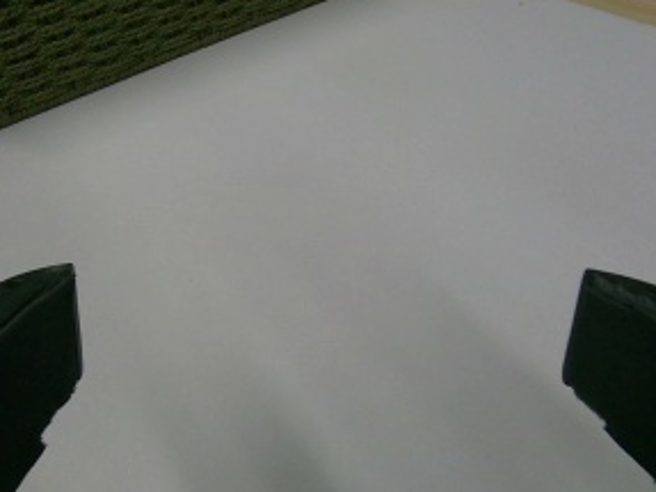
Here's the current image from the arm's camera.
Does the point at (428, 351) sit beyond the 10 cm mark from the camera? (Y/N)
Y.
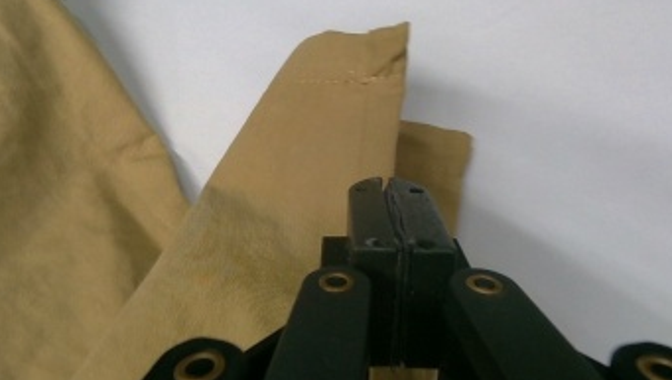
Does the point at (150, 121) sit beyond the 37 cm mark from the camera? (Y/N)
N.
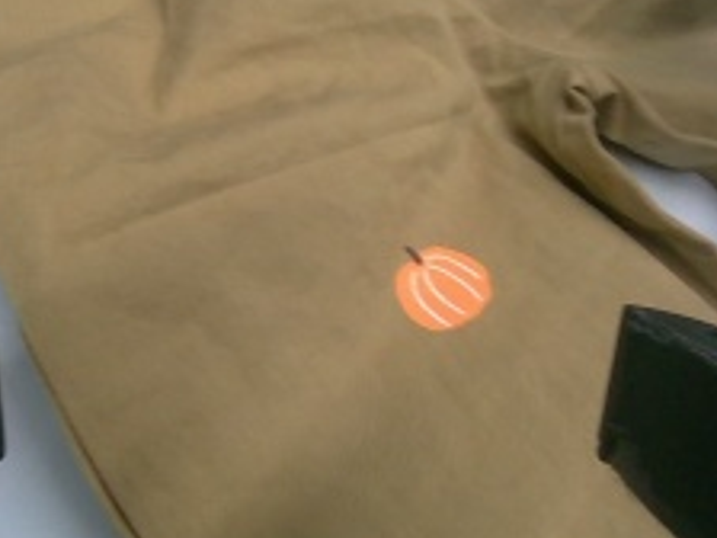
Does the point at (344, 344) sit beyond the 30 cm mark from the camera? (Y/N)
N.
